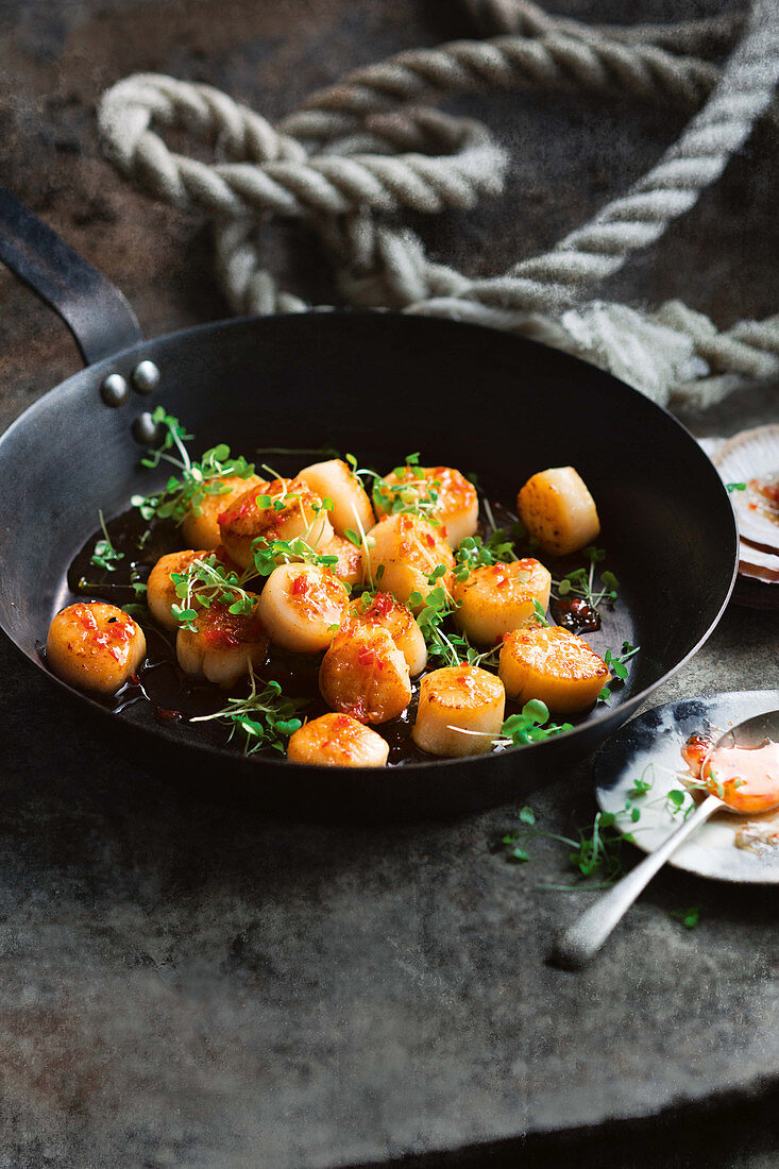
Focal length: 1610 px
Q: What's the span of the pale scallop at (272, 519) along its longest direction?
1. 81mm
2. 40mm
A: 2
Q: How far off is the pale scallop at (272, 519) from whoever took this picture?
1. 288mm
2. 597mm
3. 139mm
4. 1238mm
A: 2
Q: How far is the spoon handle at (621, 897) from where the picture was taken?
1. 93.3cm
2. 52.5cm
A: 2
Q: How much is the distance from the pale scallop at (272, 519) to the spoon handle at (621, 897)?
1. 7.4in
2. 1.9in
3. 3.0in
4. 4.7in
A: 1
